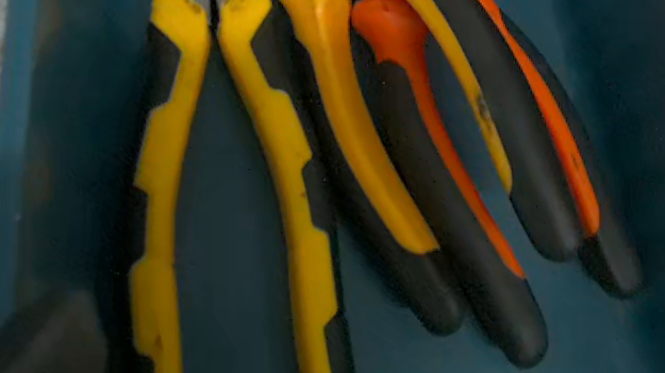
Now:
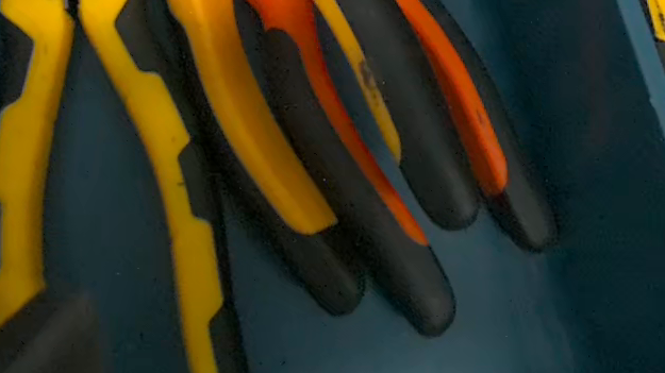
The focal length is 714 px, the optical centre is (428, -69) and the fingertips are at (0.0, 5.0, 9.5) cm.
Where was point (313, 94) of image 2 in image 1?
[422, 124]
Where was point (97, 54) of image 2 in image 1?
[231, 69]
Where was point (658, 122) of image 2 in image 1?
out of view
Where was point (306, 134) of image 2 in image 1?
[414, 160]
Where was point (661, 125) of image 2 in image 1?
out of view
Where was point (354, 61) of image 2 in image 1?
[470, 93]
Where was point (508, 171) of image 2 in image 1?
[599, 215]
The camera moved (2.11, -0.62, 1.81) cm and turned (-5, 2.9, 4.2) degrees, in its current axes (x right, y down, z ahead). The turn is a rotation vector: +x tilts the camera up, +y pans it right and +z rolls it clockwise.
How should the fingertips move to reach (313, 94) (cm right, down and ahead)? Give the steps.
Same point in image 1: (422, 124)
Lens distortion: small
Corrected for the turn = (422, 124) rotated by (5, -2.9, -4.2) degrees = (398, 60)
Disparity in x = 398 - 313 = 85 px
Pixels from centre = 398 - 428 = -30 px
Depth = (focal length × move right - pixels from centre × move ahead) / disparity = (714 × 2.11 - (-30) × 1.81) / 85 = (1506.54 - (-54.3)) / 85 = 1560.84 / 85 = 18.4 cm
Right of the camera ≈ -3.0 cm
Down from the camera ≈ 3.9 cm
From the fingertips = (right, down, depth) - fingertips = (-3.0, 3.9, 18.4) - (0.0, 5.0, 9.5) = (-3.0, -1.1, 8.9) cm
Between the fingers? no
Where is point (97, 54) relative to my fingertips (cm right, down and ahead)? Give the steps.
Same point in image 1: (231, 69)
Lens distortion: small
Corrected for the turn = (231, 69) rotated by (5, -2.9, -4.2) degrees = (203, 22)
Disparity in x = 203 - 97 = 106 px
Pixels from centre = 203 - 428 = -225 px
Depth = (focal length × move right - pixels from centre × move ahead) / disparity = (714 × 2.11 - (-225) × 1.81) / 106 = (1506.54 - (-407.25)) / 106 = 1913.79 / 106 = 18.1 cm
Right of the camera ≈ -8.4 cm
Down from the camera ≈ 2.9 cm
From the fingertips = (right, down, depth) - fingertips = (-8.4, 2.9, 18.1) - (0.0, 5.0, 9.5) = (-8.4, -2.1, 8.6) cm
Between the fingers? no
